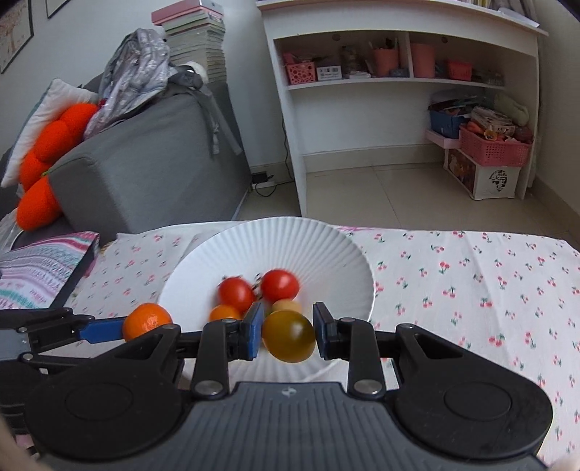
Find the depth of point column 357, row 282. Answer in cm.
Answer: 23.7 centimetres or so.
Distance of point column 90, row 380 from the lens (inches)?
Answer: 1.8 inches, roughly.
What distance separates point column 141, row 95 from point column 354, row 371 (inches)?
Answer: Looks like 28.1 inches.
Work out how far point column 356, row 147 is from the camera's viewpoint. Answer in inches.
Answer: About 47.2 inches from the camera.
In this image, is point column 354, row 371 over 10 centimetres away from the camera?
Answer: No.
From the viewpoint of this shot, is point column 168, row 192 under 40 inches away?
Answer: Yes.
